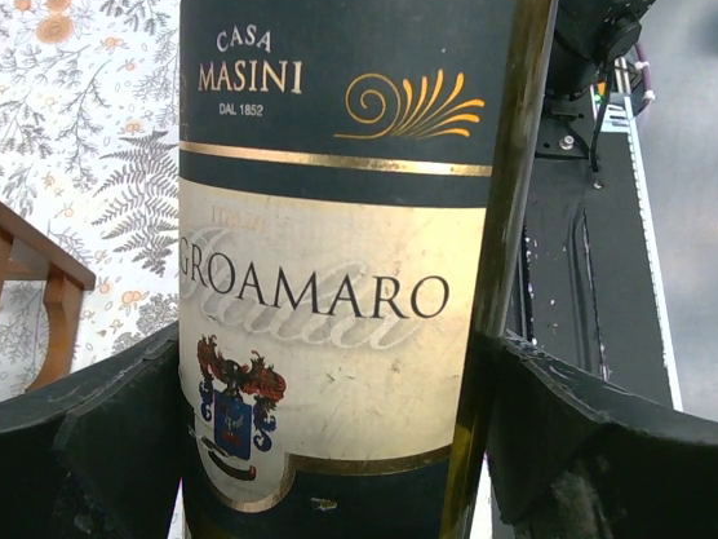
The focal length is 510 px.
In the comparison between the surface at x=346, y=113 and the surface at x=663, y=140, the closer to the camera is the surface at x=346, y=113.
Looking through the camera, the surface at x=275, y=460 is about nine centimetres away.
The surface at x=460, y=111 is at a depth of eight centimetres.
